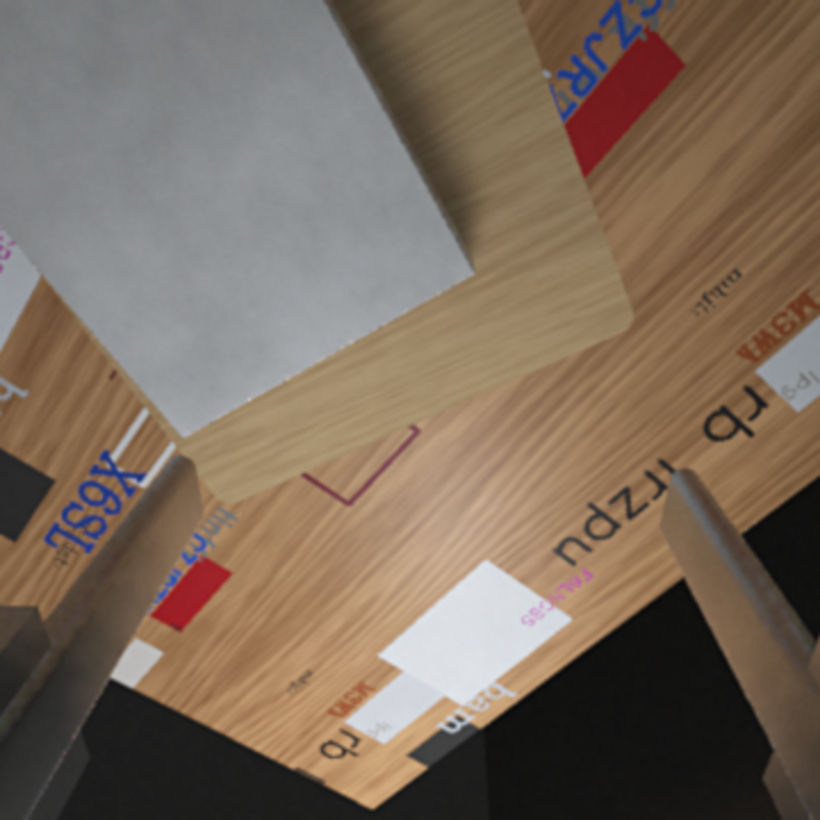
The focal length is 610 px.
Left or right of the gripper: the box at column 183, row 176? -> Left.
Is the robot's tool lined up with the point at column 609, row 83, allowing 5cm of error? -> No.
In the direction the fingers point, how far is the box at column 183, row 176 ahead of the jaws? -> 18.8cm.
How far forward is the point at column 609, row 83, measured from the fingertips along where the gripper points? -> 21.8cm.
